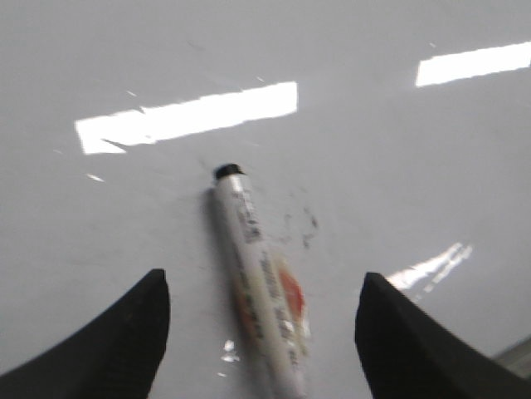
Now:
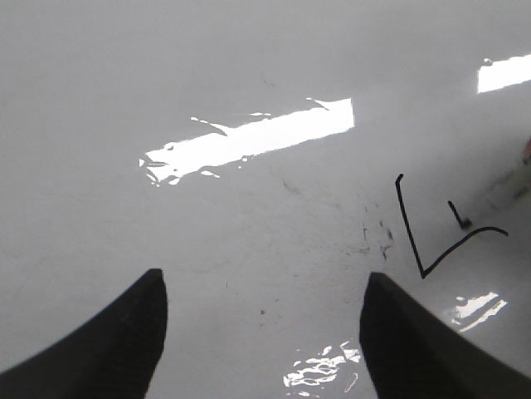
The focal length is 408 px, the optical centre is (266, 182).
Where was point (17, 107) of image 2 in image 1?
out of view
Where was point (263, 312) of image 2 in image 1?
hidden
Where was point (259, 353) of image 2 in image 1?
hidden
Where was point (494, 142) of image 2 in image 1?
[429, 128]
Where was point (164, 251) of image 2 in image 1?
[39, 235]
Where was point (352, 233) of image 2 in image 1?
[272, 220]
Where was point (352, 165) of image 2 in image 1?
[279, 144]
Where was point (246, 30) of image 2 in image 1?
out of view
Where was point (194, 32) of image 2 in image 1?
out of view
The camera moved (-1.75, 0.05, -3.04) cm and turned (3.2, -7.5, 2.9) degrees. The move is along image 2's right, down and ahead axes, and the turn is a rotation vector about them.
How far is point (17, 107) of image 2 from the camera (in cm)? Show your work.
In image 1: out of view, so can't triangulate
Depth by eye ≈ 23.1 cm
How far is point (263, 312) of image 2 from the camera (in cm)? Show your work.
In image 1: hidden, so can't triangulate
Depth by eye ≈ 20.7 cm
